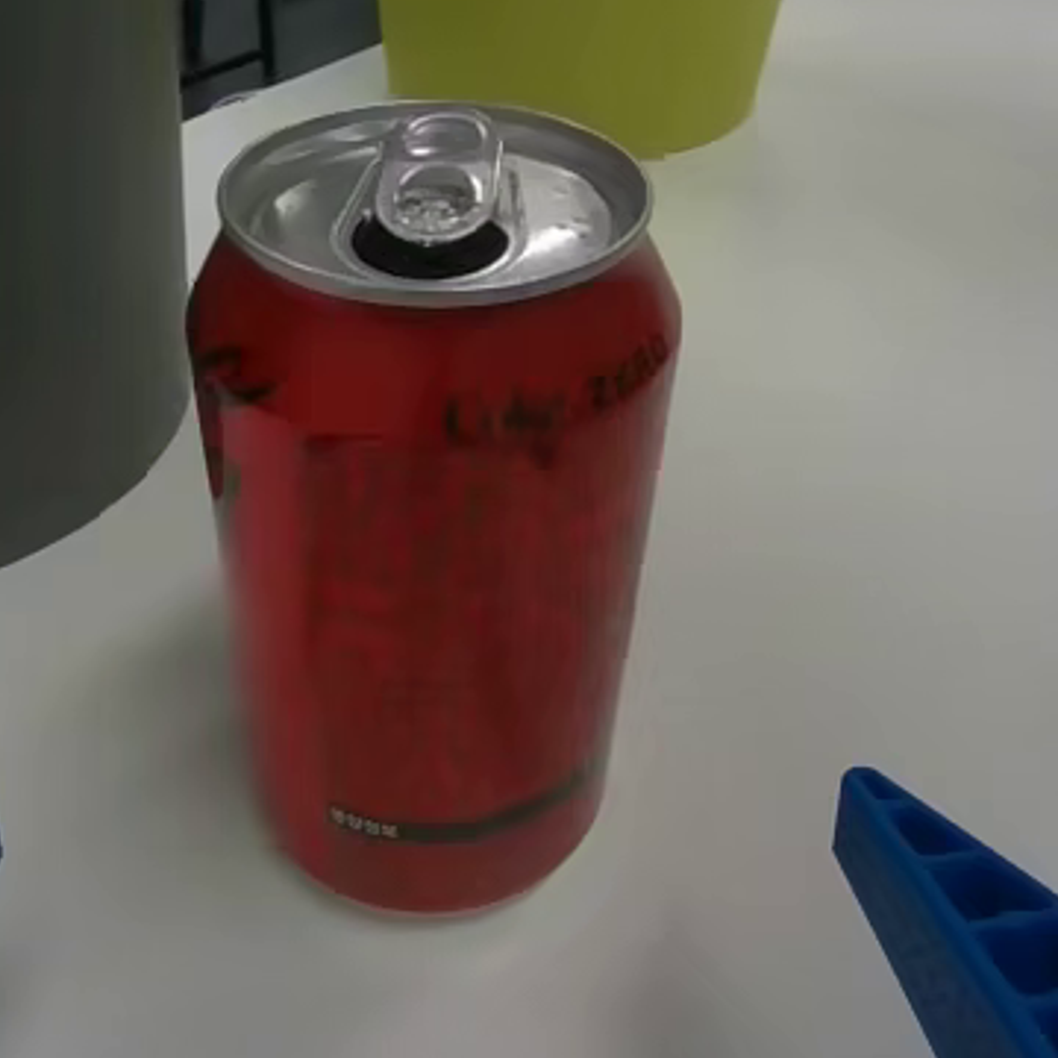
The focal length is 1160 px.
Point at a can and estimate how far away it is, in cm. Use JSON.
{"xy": [430, 415], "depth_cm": 13.4}
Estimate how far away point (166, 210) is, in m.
0.276
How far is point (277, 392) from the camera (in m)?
0.137
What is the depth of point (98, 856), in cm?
21.7
